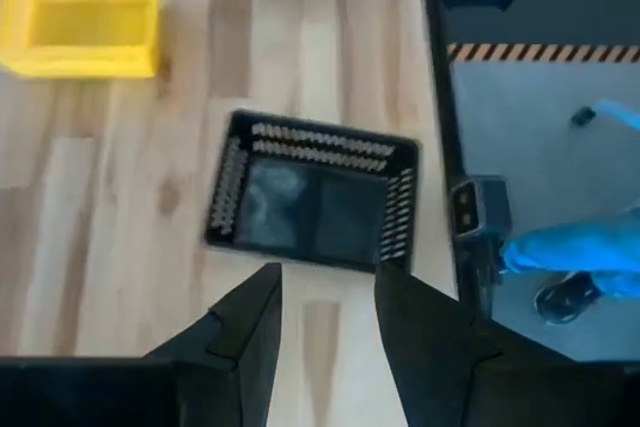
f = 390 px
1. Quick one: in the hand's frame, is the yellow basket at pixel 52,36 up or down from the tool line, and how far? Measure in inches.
Up 4 in
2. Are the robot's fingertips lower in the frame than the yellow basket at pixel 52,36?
Yes
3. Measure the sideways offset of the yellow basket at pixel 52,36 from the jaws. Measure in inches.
Left 10 in
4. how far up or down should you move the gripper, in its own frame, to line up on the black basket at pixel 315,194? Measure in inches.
Down 2 in
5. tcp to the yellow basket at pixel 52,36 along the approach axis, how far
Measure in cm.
Roughly 32 cm
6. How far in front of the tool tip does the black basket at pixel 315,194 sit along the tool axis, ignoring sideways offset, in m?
Roughly 0.24 m
